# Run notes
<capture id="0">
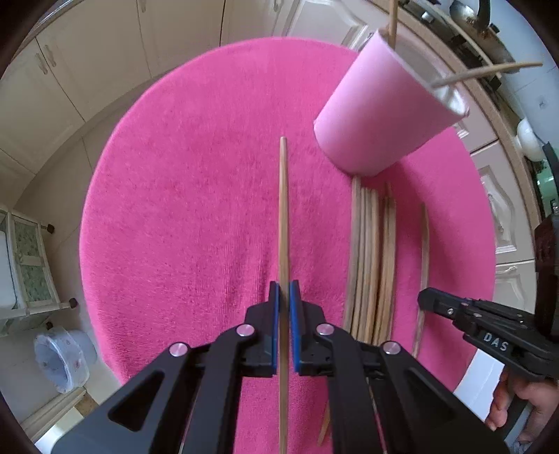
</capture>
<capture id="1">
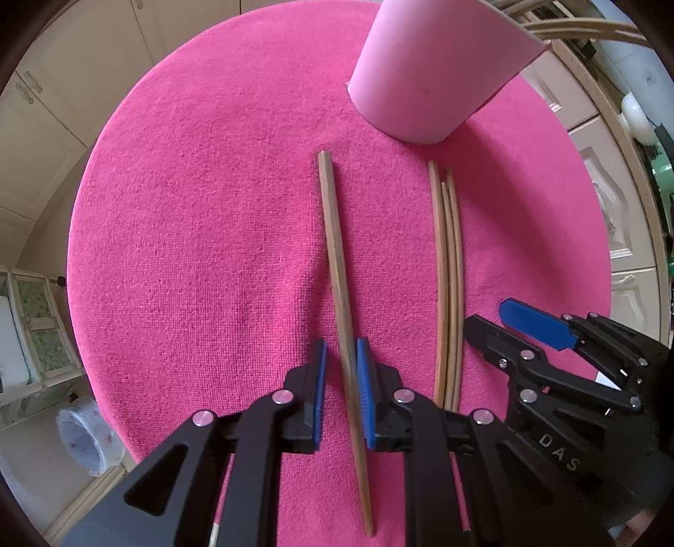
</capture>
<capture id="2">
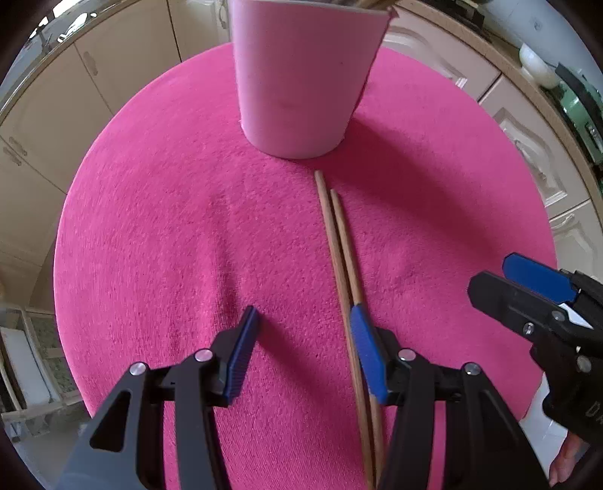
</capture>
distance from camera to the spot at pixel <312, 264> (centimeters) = 13.0
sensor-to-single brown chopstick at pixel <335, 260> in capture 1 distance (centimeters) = 12.3
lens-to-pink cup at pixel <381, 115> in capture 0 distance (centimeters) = 11.2
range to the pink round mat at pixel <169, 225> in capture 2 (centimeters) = 12.8
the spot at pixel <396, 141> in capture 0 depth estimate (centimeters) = 12.4
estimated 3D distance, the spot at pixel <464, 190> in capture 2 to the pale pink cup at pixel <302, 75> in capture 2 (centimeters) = 15.9
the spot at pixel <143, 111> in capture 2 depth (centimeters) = 15.0
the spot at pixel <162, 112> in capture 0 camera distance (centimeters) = 13.9
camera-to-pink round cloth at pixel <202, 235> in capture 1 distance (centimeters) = 11.4
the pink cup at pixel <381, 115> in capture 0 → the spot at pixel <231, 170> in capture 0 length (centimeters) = 10.9
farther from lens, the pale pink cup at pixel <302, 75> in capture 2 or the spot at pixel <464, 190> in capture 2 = spot at pixel <464, 190> in capture 2
